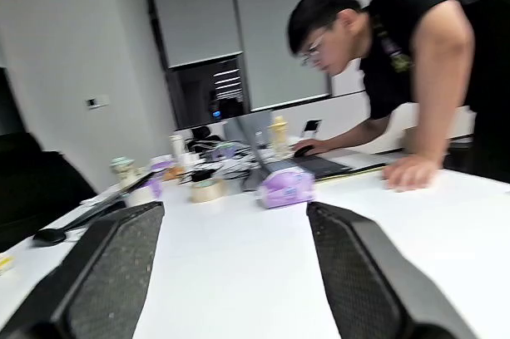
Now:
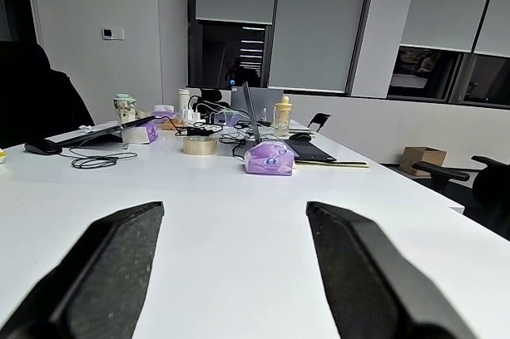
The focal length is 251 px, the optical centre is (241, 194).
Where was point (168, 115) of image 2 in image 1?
[167, 165]
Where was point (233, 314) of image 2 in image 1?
out of view
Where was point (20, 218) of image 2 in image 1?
out of view
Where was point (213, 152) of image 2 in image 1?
[223, 193]
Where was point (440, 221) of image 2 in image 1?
[508, 213]
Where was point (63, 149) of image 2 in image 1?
[69, 233]
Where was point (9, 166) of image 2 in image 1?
[16, 270]
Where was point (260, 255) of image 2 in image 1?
[330, 326]
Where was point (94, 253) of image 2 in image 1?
on the gripper
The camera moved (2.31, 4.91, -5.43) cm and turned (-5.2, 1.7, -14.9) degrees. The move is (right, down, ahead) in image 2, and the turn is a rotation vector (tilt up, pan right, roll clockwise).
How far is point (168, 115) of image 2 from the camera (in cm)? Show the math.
Same point in image 1: (167, 165)
Lens distortion: small
Without the rotation = (167, 165) rotated by (5.2, -1.7, 14.9) degrees = (171, 122)
Disparity in y = 122 − 115 = 7 px, too small to triangulate
Depth ≈ 130.4 cm
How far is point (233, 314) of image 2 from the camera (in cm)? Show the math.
Same point in image 1: out of view, so can't triangulate
Depth ≈ 23.6 cm
